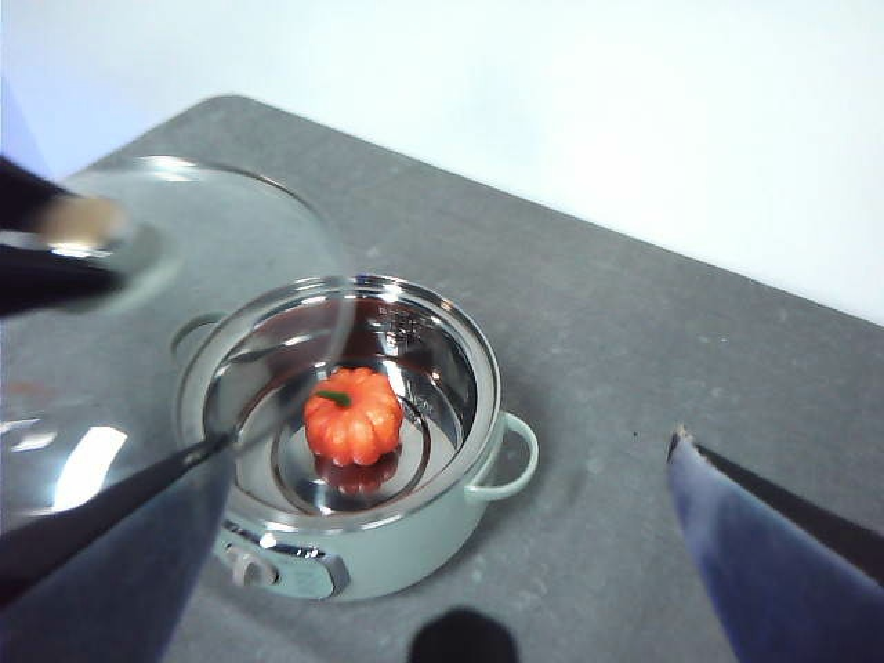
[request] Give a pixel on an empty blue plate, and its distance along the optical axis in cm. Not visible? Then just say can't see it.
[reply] can't see it
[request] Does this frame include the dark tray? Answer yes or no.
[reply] No.
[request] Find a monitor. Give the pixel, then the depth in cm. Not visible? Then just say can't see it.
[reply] can't see it
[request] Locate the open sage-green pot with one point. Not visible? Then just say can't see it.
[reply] [415, 553]
